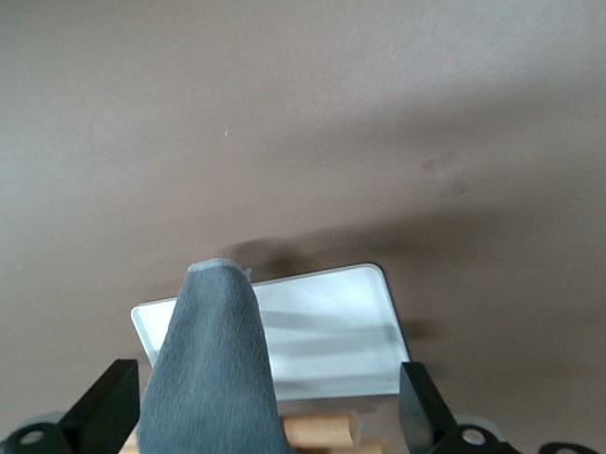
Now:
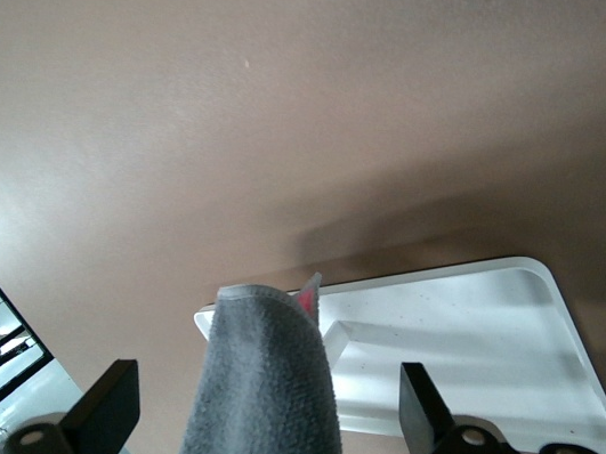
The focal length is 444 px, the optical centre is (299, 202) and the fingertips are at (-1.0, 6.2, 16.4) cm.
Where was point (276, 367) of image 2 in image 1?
[235, 299]
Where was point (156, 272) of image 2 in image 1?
[102, 274]
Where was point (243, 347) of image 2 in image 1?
[209, 296]
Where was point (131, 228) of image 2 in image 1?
[90, 236]
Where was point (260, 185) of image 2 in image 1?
[215, 210]
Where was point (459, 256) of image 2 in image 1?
[335, 263]
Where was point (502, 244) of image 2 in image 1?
[359, 256]
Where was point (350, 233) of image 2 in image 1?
[272, 247]
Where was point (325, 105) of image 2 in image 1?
[271, 165]
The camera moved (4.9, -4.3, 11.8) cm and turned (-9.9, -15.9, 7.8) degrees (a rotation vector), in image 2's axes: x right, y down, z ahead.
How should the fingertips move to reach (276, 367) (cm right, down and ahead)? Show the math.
In image 1: (235, 299)
Lens distortion: small
Without the rotation = (235, 299) rotated by (9.9, 15.9, -7.8) degrees = (367, 220)
Shift in y = 220 − 367 = -147 px
Pixels from centre = 220 − 202 = 18 px
Depth = (focal length × move down − pixels from centre × move ahead) / shift = (444 × (-4.3) − 18 × 11.8) / (-147) = (-1909.2 − 212.4) / (-147) = -2121.6 / (-147) = 14.4 cm
Right of the camera = (x − centre x) × depth / focal length = (276 − 299) × 14.4 / 444 = -0.7 cm
Down from the camera = (y − centre y) × depth / focal length = (367 − 202) × 14.4 / 444 = 5.4 cm
From the fingertips = (right, down, depth) − fingertips = (-0.7, 5.4, 14.4) − (-1.0, 6.2, 16.4) = (0.3, -0.8, -2.0) cm
Is that point where the fingertips would close? maybe
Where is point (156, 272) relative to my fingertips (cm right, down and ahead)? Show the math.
In image 1: (102, 274)
Lens distortion: small
Without the rotation = (102, 274) rotated by (9.9, 15.9, -7.8) degrees = (244, 210)
Shift in x = 244 − 156 = 88 px
Pixels from centre = 244 − 299 = -55 px
Depth = (focal length × move right − pixels from centre × move ahead) / shift = (444 × 4.9 − (-55) × 11.8) / 88 = (2175.6 − (-649)) / 88 = 2824.6 / 88 = 32.1 cm
Right of the camera = (x − centre x) × depth / focal length = (156 − 299) × 32.1 / 444 = -10.3 cm
Down from the camera = (y − centre y) × depth / focal length = (272 − 202) × 32.1 / 444 = 5.1 cm
From the fingertips = (right, down, depth) − fingertips = (-10.3, 5.1, 32.1) − (-1.0, 6.2, 16.4) = (-9.3, -1.1, 15.7) cm
Is that point where the fingertips would close? no
